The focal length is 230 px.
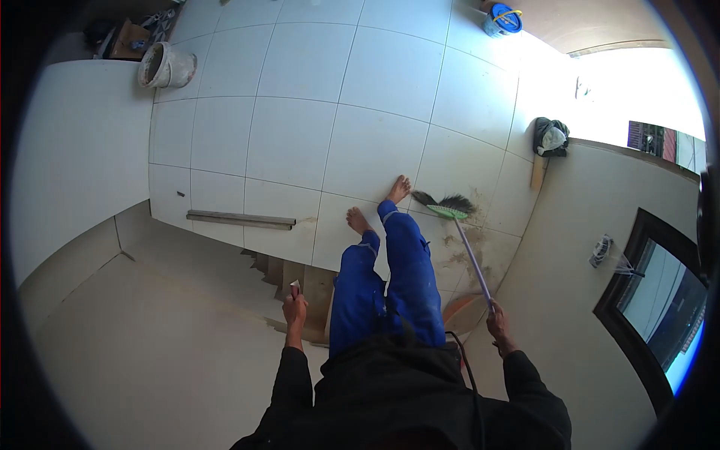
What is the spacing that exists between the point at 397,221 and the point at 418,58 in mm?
938

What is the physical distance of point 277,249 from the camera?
1.448m

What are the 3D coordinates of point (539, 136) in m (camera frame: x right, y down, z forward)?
(1.113, -0.549, 1.070)

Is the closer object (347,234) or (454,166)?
(454,166)

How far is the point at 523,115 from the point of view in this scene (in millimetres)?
1071

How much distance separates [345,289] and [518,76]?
1.578 meters

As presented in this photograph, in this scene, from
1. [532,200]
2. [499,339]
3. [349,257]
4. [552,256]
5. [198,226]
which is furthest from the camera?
[198,226]

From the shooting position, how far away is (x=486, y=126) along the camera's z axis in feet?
3.673

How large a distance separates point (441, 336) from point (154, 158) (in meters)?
2.309

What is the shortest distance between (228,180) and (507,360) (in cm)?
168.6

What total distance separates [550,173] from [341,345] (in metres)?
1.572

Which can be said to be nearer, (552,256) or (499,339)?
(499,339)

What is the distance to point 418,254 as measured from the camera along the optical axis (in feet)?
2.254

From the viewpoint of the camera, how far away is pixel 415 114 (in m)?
1.118

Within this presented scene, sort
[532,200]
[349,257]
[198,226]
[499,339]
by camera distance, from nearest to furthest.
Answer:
[499,339]
[349,257]
[532,200]
[198,226]

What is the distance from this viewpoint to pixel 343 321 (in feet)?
1.827

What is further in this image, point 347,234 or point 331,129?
point 347,234

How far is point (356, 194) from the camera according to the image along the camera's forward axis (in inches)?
50.73

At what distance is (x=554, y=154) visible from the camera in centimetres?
103.9

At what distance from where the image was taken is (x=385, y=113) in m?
1.108

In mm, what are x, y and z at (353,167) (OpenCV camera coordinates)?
(-57, -302, 1233)

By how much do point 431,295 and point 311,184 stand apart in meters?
0.967

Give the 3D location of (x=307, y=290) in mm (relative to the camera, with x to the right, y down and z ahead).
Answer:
(-463, 557, 1811)
